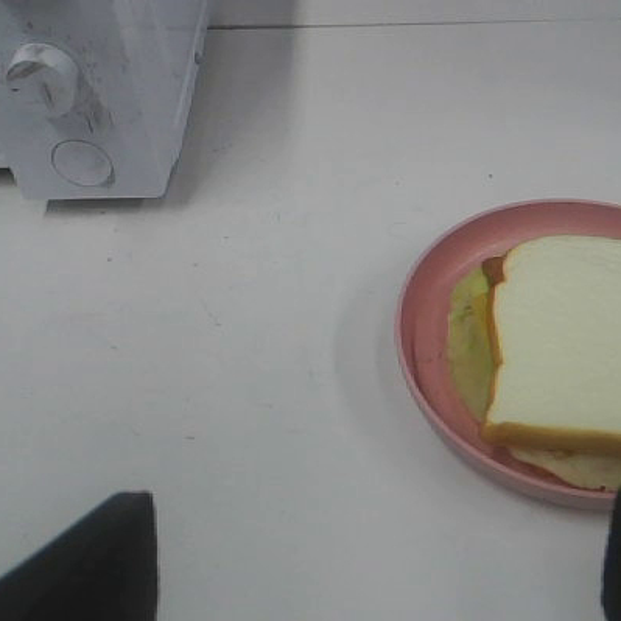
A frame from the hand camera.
The round button at (81, 162) closer than 7 inches to the fingertips? Write 1 for yes and 0 for no. -> 0
Do I correct left or right to get aligned with the microwave at (64, 92)? -> left
Tell me how much farther the gripper must advance to line up with the microwave at (64, 92). (in inches) Leave out the unit. -> 14.1
Robot, how far up or down in your own frame do you need to shift to line up with the microwave at (64, 92) (inches)? Leave out the unit. Use signs: + is up. -> 1.8
